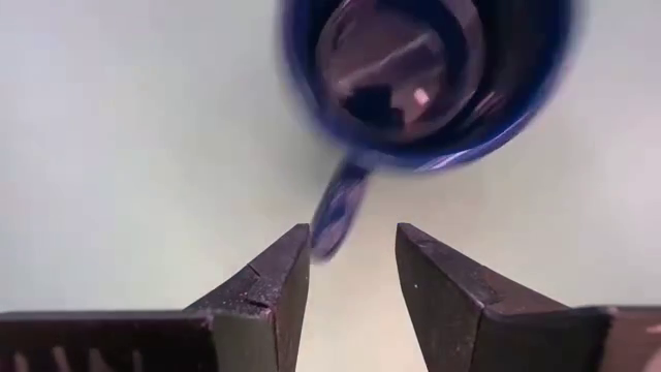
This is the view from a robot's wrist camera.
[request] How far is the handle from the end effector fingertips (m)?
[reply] 0.048 metres
